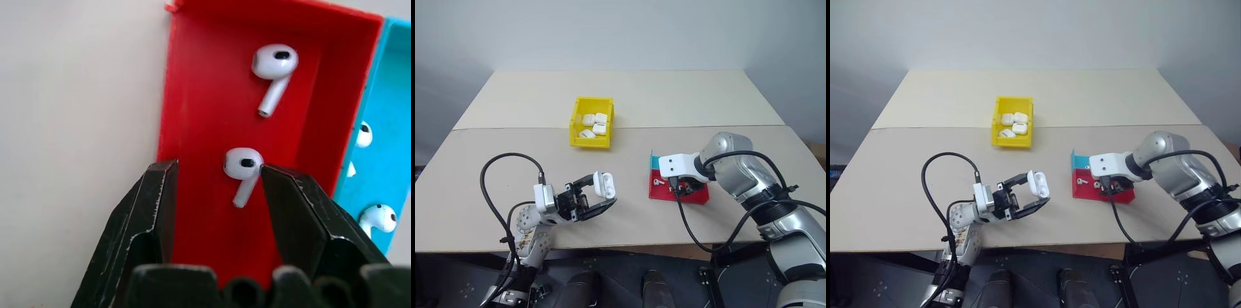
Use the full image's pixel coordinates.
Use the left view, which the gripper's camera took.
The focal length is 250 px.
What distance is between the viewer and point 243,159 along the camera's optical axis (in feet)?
0.365

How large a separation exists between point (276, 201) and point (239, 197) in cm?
2.6

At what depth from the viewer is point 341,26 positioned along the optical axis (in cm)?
9.5

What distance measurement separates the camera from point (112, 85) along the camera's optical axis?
106 mm

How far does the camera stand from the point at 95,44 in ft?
0.334

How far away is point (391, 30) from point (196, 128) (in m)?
0.085

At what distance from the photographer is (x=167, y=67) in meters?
0.104

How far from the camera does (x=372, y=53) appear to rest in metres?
0.091

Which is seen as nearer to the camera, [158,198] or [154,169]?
[158,198]

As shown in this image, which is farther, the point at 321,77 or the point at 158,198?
the point at 321,77

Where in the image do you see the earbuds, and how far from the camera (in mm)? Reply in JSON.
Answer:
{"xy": [243, 168], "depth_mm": 112}

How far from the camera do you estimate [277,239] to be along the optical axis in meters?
0.093

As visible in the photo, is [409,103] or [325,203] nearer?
[325,203]

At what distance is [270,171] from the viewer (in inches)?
4.08

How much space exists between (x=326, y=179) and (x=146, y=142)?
79 millimetres

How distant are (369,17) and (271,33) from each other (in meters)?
0.036

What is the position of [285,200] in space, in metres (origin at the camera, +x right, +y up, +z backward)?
(0.027, -0.015, -0.082)

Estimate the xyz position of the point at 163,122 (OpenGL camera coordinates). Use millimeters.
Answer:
(-16, 13, -108)
